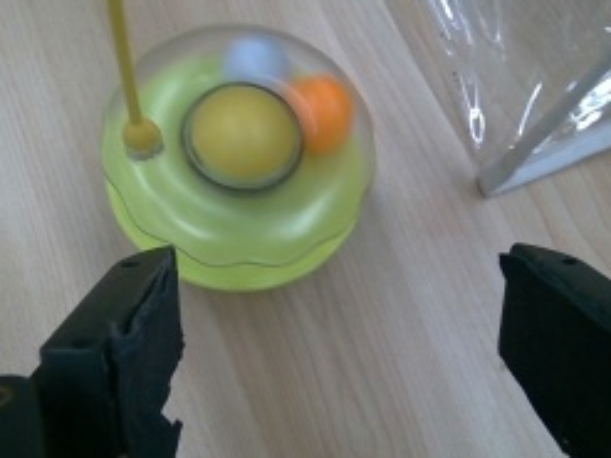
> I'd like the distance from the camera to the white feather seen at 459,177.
Not found
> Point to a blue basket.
Not in frame
